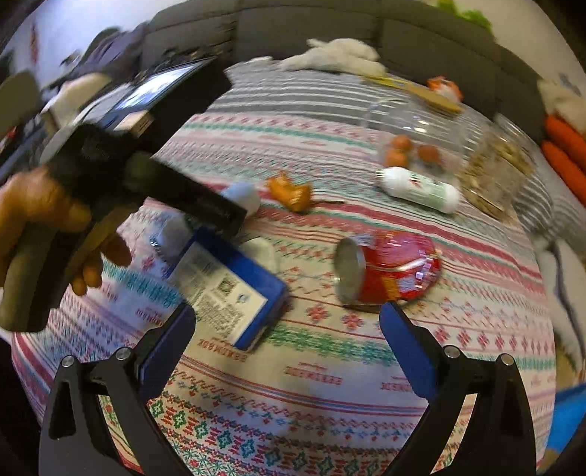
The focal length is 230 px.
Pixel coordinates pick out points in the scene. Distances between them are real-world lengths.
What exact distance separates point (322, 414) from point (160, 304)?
160 mm

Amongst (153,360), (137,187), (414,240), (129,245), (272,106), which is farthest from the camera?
(272,106)

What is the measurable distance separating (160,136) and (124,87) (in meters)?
0.968

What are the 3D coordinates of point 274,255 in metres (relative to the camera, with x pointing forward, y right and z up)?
(0.202, -0.016, -0.015)

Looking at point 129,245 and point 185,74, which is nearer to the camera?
point 185,74

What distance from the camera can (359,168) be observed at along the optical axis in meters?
0.298

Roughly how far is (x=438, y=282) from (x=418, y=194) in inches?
4.20

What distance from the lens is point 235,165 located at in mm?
300

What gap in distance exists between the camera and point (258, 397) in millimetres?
130

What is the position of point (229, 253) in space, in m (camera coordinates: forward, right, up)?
(0.166, -0.047, -0.012)

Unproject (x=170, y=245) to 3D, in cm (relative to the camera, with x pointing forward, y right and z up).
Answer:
(18.3, -10.8, -0.6)

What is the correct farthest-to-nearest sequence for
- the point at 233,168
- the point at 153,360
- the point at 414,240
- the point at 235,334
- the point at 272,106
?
the point at 272,106
the point at 233,168
the point at 414,240
the point at 235,334
the point at 153,360

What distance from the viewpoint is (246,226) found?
232 millimetres

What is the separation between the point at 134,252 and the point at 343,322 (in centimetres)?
21.9

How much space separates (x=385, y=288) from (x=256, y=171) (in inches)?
8.61

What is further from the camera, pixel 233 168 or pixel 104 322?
pixel 233 168

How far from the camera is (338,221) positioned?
235 mm

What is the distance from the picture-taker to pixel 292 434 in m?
0.113

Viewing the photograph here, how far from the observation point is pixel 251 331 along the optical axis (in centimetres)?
14.1

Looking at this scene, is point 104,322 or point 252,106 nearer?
point 104,322

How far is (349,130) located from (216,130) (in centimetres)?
23.6

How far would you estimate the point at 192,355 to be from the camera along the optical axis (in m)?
0.146

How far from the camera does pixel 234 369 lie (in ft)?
0.467
